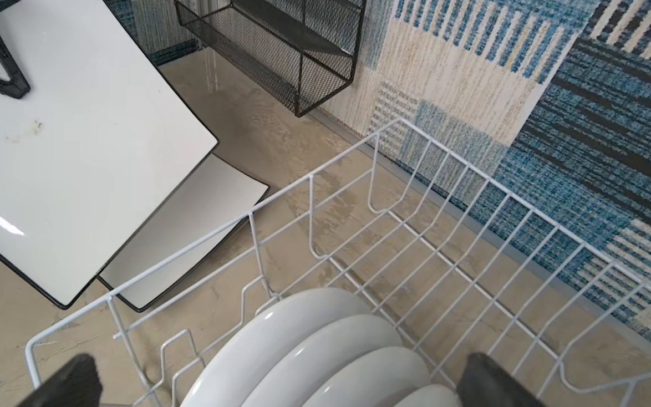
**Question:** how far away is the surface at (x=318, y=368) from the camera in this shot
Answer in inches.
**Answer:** approx. 8.9 inches

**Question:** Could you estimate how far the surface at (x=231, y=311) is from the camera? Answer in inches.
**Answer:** approx. 16.6 inches

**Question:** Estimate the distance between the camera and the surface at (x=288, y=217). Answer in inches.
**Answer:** approx. 20.2 inches

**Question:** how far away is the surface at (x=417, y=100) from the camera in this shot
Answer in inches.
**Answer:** approx. 22.1 inches

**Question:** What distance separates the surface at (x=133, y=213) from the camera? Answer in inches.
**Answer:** approx. 13.6 inches

